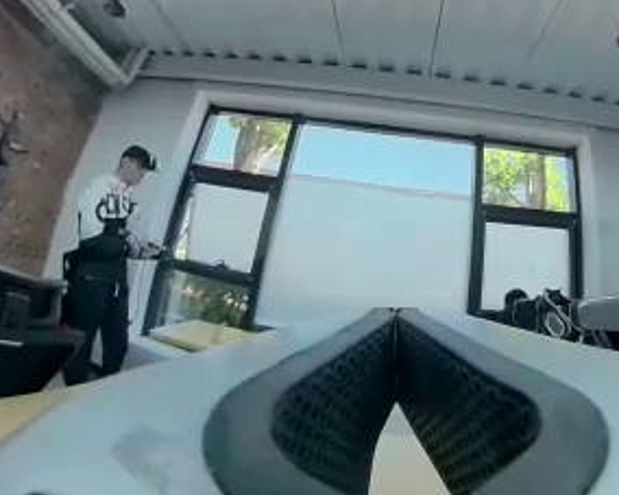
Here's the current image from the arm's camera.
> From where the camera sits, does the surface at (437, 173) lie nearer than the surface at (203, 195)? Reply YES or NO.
YES
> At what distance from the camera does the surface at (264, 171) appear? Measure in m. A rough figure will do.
approx. 3.0 m
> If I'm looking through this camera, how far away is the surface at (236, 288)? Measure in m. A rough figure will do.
approx. 3.0 m
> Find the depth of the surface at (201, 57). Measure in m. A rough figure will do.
approx. 2.8 m
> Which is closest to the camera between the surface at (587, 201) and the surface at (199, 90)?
the surface at (587, 201)
